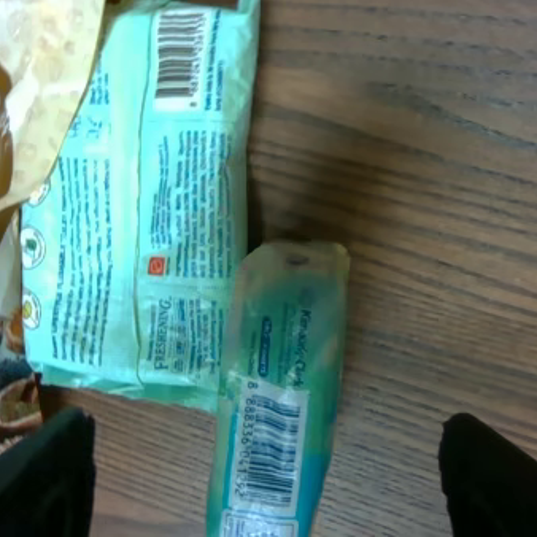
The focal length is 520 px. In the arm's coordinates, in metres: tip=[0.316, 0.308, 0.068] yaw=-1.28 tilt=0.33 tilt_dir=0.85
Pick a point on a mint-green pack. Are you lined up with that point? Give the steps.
Mint-green pack: at (135, 213)
Spot straight below the gripper: (299, 386)
Error right in the image ~ -0.054 m
Error up in the image ~ 0.036 m
Image right, in the arm's axes = (cos(yaw), sin(yaw)) = (cos(-1.28), sin(-1.28)) = (0.287, -0.958)
Image up, in the arm's axes = (-sin(yaw), cos(yaw)) = (0.958, 0.287)
Move = error right * image right + error up * image up = -0.054 * (0.287, -0.958) + 0.036 * (0.958, 0.287) = (0.019, 0.062) m
New position = tip + move = (0.316, 0.308) + (0.019, 0.062) = (0.335, 0.370) m
Length of the move = sqrt(0.019**2 + 0.062**2) = 0.065 m
Lined up (within 0.02 m)? 0.065 >= 0.02, so no
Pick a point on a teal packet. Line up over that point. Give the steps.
Teal packet: at (283, 347)
Spot straight below the gripper: (299, 386)
Error right in the image ~ -0.003 m
Error up in the image ~ 0.009 m
Image right, in the arm's axes = (cos(yaw), sin(yaw)) = (cos(-1.28), sin(-1.28)) = (0.287, -0.958)
Image up, in the arm's axes = (-sin(yaw), cos(yaw)) = (0.958, 0.287)
Move = error right * image right + error up * image up = -0.003 * (0.287, -0.958) + 0.009 * (0.958, 0.287) = (0.008, 0.005) m
New position = tip + move = (0.316, 0.308) + (0.008, 0.005) = (0.324, 0.313) m
Length of the move = sqrt(0.008**2 + 0.005**2) = 0.009 m
Lined up already (within 0.02 m)? 0.009 < 0.02, so yes
